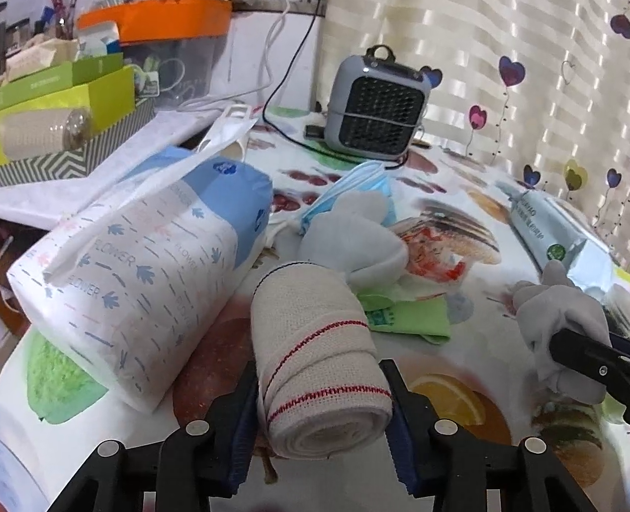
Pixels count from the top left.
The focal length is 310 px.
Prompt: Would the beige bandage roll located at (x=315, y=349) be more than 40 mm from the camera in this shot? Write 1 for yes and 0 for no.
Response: 1

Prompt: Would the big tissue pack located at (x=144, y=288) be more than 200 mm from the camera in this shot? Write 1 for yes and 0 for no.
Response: 0

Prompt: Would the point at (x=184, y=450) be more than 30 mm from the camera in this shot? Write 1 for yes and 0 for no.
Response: 1

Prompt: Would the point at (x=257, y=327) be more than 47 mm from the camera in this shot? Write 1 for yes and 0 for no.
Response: 1

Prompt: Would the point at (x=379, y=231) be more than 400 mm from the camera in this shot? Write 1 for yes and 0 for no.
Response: 0

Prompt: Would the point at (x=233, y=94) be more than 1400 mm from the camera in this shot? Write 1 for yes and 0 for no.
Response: 0

